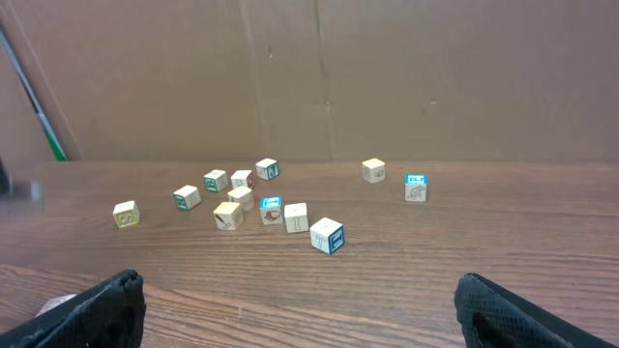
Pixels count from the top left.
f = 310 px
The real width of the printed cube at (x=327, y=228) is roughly 0.041 m.
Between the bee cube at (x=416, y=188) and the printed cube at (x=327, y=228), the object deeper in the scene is the bee cube.
